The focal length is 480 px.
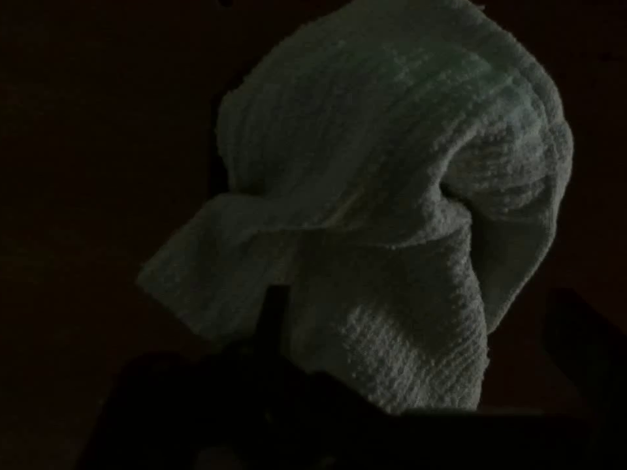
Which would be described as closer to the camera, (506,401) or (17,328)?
(17,328)

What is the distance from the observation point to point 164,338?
38.9 centimetres

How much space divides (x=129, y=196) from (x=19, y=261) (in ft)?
0.33

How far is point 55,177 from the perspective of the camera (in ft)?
1.07

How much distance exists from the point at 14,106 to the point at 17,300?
15.1cm

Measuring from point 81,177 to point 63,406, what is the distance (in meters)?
0.22

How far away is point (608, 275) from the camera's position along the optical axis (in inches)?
14.48

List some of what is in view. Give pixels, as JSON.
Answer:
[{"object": "towel", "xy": [378, 131]}]

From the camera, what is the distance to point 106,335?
0.39 meters

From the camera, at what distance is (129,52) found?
0.29 meters

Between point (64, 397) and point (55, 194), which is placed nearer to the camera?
point (55, 194)

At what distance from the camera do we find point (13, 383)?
40.8cm

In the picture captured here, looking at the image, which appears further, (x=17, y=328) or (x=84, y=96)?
(x=17, y=328)

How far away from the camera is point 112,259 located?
355mm

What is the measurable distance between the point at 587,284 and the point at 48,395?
0.45m

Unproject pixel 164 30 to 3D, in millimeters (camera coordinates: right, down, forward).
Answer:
(-87, -121, 286)

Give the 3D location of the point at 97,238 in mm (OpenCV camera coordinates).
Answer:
(-154, 3, 347)

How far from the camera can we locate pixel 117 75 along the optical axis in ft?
0.97
